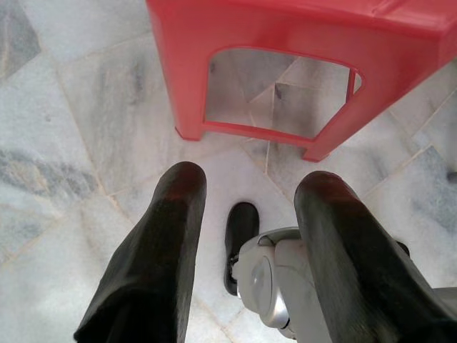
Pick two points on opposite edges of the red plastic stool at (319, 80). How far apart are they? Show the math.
True size: about 26.6 cm
Edges: (166, 80), (422, 80)
Size in pixels = 422 - 166 = 256 px
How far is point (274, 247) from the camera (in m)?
0.30
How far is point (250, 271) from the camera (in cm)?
33.6
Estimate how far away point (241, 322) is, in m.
0.63
